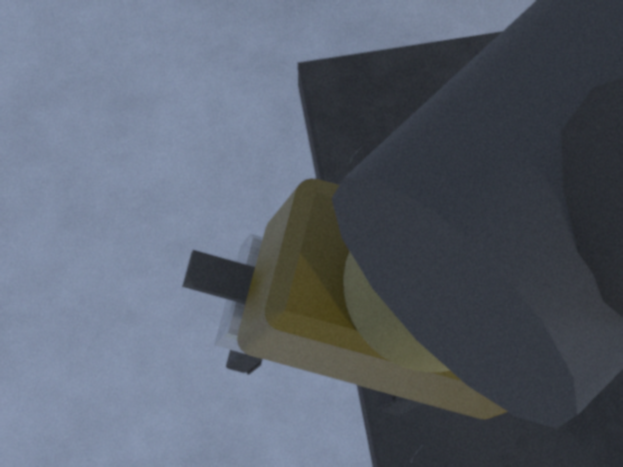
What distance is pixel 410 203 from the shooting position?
380 millimetres

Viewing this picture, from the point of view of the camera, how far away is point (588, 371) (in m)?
0.382

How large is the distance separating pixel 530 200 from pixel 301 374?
5.238 feet

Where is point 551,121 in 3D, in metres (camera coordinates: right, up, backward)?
(0.042, 0.020, -0.381)

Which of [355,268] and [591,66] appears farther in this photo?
[355,268]

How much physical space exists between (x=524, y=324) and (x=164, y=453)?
1.573 meters

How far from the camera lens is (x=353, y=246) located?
418mm

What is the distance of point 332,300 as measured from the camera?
528 mm

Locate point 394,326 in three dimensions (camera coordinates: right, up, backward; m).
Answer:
(0.019, -0.021, -0.493)

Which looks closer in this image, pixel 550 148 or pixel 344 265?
pixel 550 148

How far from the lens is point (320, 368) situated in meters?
0.571

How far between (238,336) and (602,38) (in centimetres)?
21.3

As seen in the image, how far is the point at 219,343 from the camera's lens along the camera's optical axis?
607 millimetres

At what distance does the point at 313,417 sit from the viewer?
1.947 meters

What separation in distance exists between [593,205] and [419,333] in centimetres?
6.6

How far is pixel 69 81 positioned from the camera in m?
2.094

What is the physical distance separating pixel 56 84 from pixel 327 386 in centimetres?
40.8

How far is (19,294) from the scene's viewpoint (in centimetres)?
199.9

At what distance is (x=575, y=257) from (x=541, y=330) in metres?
0.014

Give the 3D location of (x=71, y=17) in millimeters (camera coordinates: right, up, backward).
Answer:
(-236, 212, -2124)

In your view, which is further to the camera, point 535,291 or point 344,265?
point 344,265
